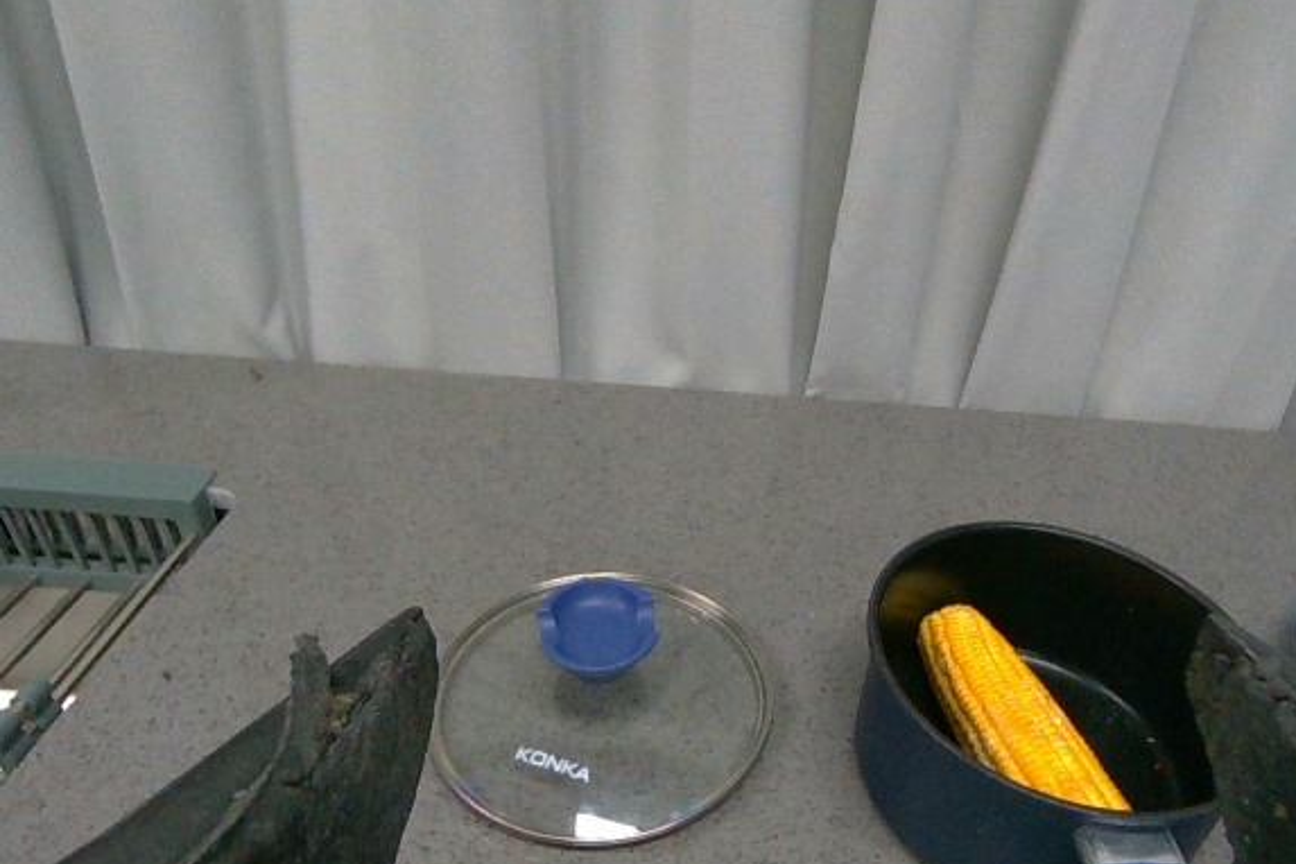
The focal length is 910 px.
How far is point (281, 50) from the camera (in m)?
0.602
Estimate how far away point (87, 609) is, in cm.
57.1
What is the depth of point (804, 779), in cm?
41.9
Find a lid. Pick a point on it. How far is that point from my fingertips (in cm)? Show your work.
Where the fingertips would meet: pixel (814, 641), depth ≈ 10.2 cm
Lid: pixel (605, 702), depth ≈ 44.6 cm
Ahead = object depth - fingertip depth = 44.6 - 10.2 = 34.4 cm
Right of the fingertips ≈ -6.8 cm
Down from the fingertips ≈ 9.3 cm
Total distance = √(ahead² + right² + down²) = √(34.4² + (-6.8)² + 9.3²) = 36.3 cm
